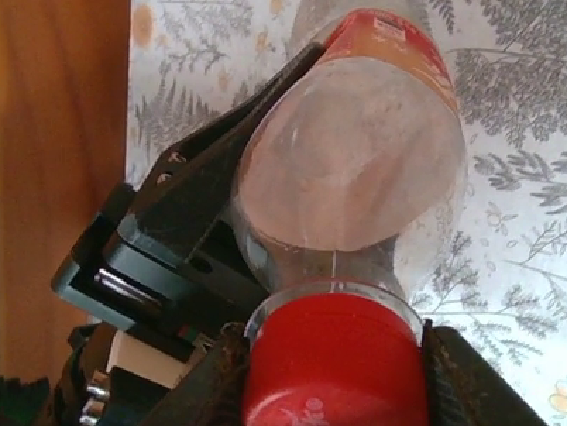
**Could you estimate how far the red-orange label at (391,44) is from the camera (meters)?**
0.147 metres

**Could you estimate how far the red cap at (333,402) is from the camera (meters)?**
0.084 metres

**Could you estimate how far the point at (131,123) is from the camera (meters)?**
0.637 metres

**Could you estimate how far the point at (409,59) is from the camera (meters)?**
0.142 metres

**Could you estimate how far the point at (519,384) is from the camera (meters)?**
0.333 metres

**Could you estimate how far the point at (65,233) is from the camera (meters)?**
0.710 metres

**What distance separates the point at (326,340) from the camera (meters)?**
0.087 metres

